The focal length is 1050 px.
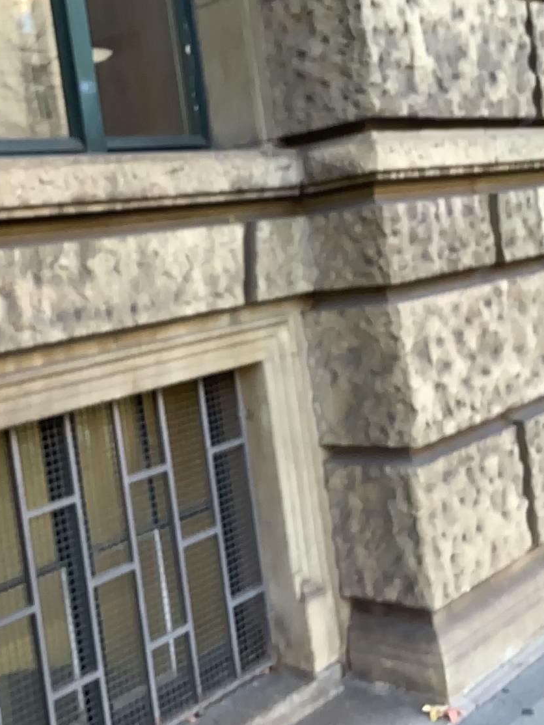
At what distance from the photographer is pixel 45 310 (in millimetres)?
2602

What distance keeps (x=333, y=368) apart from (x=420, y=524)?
559 mm

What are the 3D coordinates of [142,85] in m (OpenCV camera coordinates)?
(-0.57, -1.22, 4.51)

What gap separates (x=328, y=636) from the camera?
3395 mm

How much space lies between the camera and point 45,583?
282 centimetres

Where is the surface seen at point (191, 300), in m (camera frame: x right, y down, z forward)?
(-0.23, -0.18, 3.01)

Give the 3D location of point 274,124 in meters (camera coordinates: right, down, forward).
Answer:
(0.01, -0.76, 3.30)

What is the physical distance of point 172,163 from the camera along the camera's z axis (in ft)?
9.51

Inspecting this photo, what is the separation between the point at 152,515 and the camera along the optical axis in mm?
3131

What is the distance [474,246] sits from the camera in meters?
3.61

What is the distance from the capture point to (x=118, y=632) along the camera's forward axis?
3.03 meters

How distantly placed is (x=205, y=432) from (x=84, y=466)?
49cm

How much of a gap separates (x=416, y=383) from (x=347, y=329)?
0.27m

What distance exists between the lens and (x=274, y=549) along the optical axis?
11.3 ft

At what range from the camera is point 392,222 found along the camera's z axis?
3.29 meters
